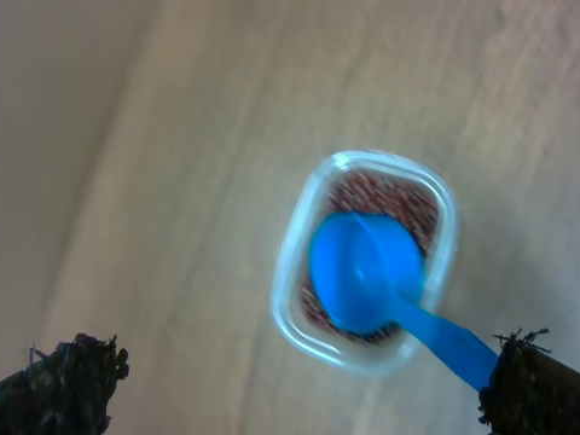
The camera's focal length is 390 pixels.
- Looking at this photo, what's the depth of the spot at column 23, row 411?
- Around 0.068 m
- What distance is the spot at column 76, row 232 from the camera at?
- Around 0.465 m
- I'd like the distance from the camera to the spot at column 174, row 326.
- Around 0.412 m
